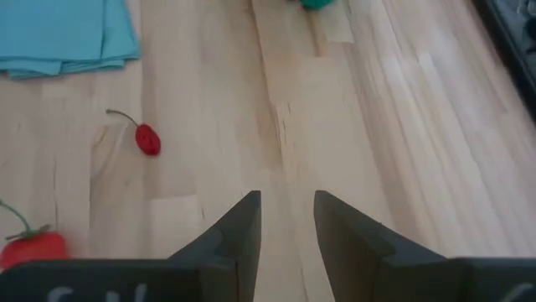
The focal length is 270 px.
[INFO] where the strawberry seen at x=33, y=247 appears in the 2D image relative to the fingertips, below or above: Below
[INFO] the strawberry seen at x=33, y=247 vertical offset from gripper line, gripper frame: Down 8.2 cm
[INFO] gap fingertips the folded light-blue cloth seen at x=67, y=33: 31.3 cm
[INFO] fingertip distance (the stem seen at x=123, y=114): 23.5 cm
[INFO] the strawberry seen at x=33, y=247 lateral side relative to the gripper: Left
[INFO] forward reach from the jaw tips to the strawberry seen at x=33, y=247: 6.8 cm
